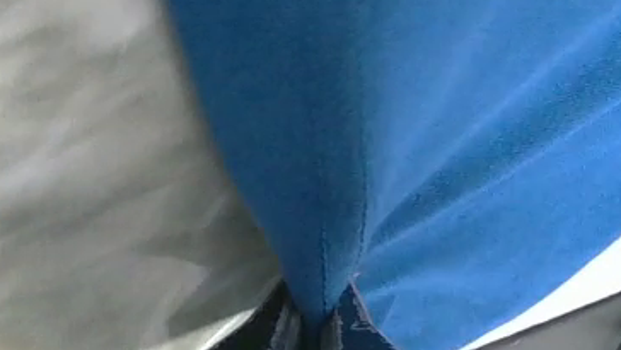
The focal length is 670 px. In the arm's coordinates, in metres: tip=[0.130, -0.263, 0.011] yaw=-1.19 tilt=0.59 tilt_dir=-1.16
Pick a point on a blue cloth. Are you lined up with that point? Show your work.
Blue cloth: pixel (485, 21)
Spot straight below the gripper: (310, 273)
Error right in the picture ≈ 0.040 m
Error up in the picture ≈ 0.052 m
Picture right, in the arm's axes = (cos(yaw), sin(yaw)) = (cos(-1.19), sin(-1.19)) = (0.372, -0.928)
Picture up, in the arm's axes = (-sin(yaw), cos(yaw)) = (0.928, 0.372)
Move = error right * picture right + error up * picture up = 0.040 * (0.372, -0.928) + 0.052 * (0.928, 0.372) = (0.063, -0.018) m
New position = tip + move = (0.130, -0.263) + (0.063, -0.018) = (0.193, -0.281) m
Distance to move = sqrt(0.063^2 + (-0.018)^2) = 0.066 m
Lined up (within 0.02 m)? 0.066 >= 0.02, so no
